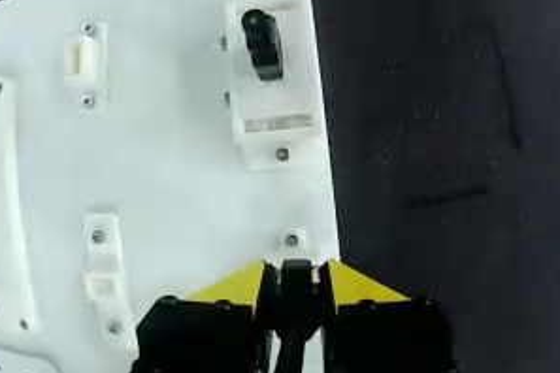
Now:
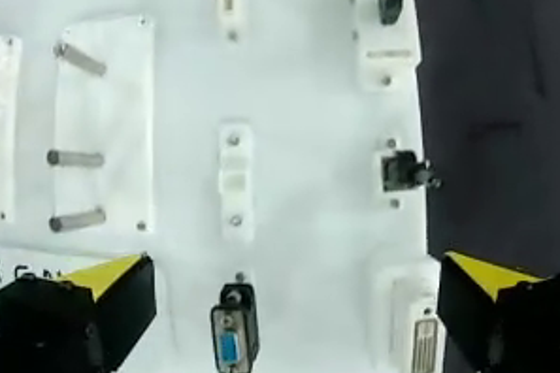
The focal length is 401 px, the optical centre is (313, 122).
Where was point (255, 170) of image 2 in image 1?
[127, 271]
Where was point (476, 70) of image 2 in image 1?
[420, 121]
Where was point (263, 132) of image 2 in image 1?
[132, 224]
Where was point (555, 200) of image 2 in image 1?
[531, 281]
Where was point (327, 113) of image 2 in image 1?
[206, 200]
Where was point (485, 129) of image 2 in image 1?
[434, 202]
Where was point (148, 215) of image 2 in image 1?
[28, 313]
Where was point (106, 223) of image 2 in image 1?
out of view
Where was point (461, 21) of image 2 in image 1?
[398, 51]
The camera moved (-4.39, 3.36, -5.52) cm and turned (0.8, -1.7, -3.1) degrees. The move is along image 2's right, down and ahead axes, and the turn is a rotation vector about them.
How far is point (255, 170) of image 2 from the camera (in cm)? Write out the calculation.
Match in image 1: (127, 271)
Lens distortion: too large to triangulate
Depth by eye: about 19.7 cm
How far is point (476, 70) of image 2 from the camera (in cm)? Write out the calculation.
Match in image 1: (420, 121)
Lens distortion: too large to triangulate
Depth by eye: about 21.3 cm
